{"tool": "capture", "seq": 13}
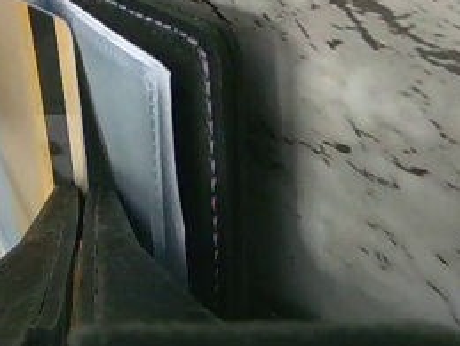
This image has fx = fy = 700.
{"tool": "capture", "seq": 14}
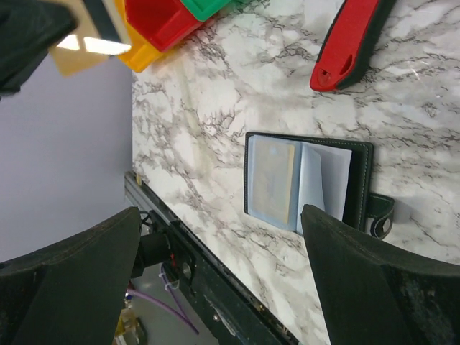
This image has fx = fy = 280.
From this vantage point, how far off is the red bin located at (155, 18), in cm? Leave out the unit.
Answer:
42.5
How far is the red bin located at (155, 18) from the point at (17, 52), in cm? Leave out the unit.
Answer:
29.9
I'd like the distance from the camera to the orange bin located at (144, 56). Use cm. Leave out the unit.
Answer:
48.0
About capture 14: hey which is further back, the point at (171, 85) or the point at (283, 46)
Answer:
point at (171, 85)
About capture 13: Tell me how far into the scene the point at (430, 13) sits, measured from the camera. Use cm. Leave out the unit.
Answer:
7.0
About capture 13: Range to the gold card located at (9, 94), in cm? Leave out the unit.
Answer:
17.6
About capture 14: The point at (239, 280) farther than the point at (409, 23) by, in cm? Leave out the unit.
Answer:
22.0
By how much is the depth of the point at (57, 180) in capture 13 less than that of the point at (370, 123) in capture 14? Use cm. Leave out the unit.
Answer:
6.6
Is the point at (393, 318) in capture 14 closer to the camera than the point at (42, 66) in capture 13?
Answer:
yes
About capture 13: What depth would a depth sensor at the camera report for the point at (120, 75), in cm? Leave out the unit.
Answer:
11.5
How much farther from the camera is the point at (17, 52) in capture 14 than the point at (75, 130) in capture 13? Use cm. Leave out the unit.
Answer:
3.3
